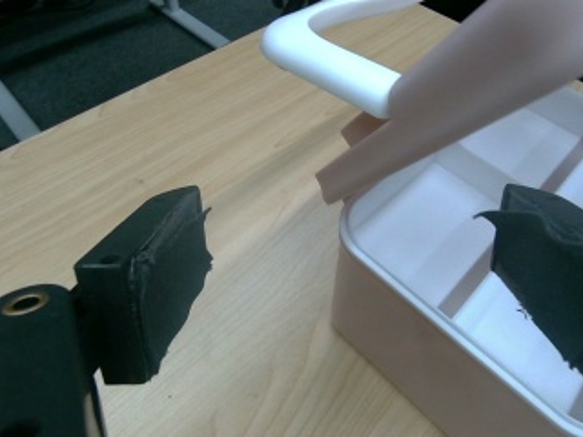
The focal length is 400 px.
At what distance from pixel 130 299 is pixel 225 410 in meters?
0.233

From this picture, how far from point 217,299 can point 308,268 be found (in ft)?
0.257

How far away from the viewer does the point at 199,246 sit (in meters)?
0.100

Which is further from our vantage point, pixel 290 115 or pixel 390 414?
pixel 290 115

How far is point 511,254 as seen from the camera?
0.284 feet

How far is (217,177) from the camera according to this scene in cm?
39.4

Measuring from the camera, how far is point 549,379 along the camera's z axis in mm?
180

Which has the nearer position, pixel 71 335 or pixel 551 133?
pixel 71 335

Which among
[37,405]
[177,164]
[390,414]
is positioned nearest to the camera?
[37,405]

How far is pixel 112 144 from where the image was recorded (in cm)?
42.0

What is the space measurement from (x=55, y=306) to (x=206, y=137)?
374mm

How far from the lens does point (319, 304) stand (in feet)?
1.040

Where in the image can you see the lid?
(500,82)

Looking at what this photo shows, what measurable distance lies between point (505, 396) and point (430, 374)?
0.053m

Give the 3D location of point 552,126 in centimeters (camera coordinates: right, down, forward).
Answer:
(19.9, -7.0, 28.4)

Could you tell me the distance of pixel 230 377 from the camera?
0.286 meters

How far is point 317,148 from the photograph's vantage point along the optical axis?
417mm

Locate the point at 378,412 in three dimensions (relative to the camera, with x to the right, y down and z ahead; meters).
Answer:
(0.061, 0.136, 0.271)
